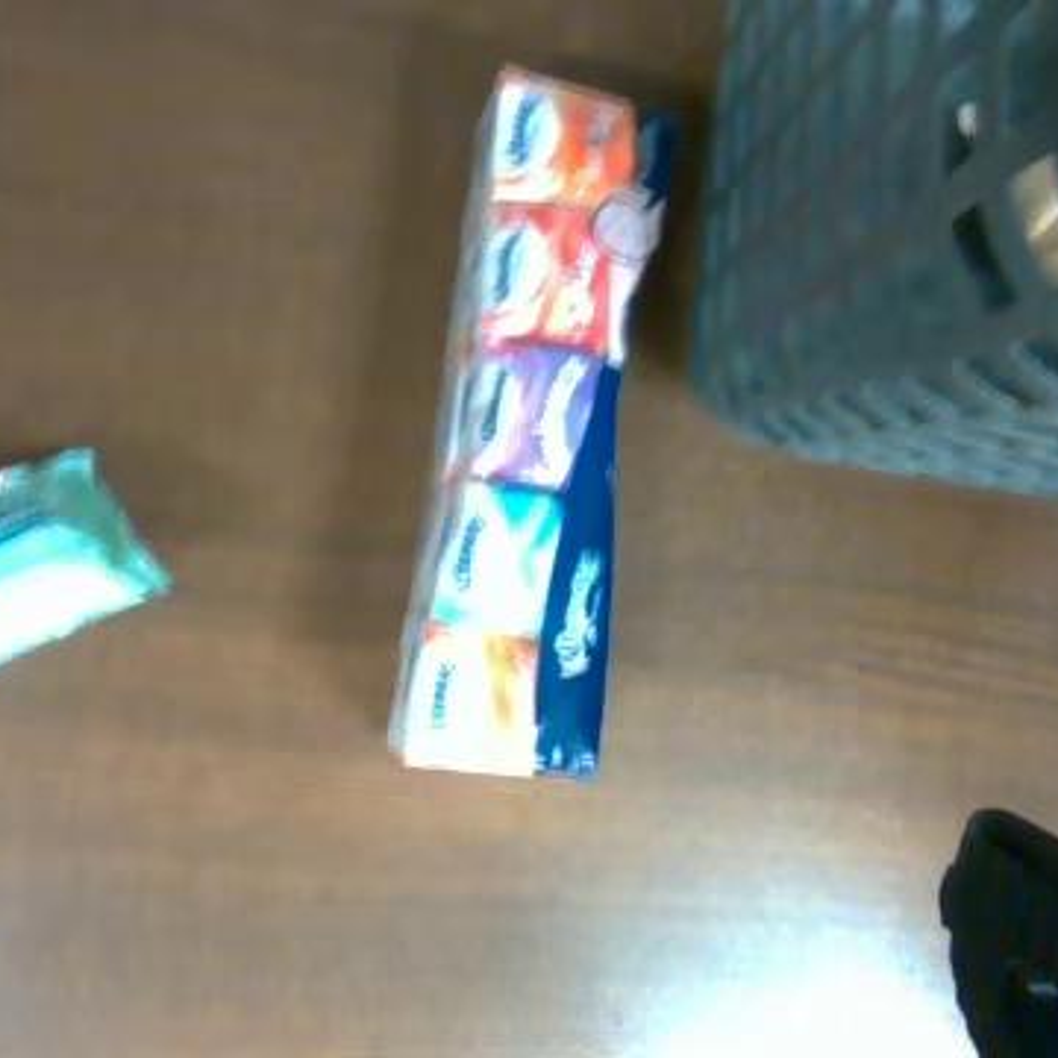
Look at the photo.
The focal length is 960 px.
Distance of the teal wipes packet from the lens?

Maybe 12.5 in.

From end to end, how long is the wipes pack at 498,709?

About 10.3 in.

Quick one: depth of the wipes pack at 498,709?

The wipes pack at 498,709 sits about 13.6 in away.

